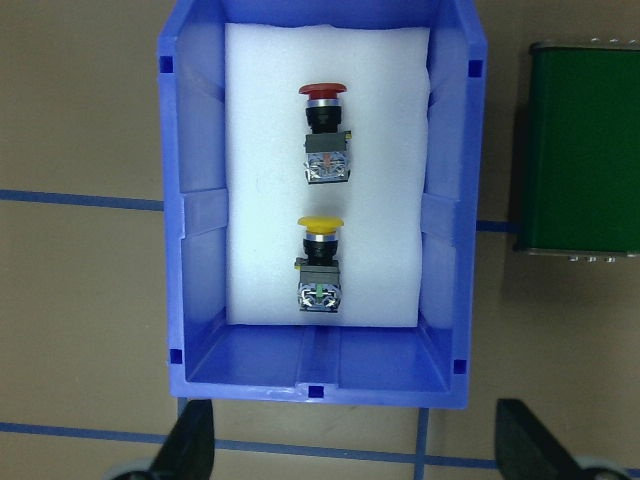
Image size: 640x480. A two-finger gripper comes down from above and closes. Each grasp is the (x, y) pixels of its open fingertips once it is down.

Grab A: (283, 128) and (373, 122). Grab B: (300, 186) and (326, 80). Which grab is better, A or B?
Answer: A

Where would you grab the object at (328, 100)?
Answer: [[294, 139], [362, 135]]

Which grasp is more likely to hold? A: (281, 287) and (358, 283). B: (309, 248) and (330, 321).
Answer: A

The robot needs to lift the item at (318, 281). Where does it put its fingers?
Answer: [[285, 261], [350, 262]]

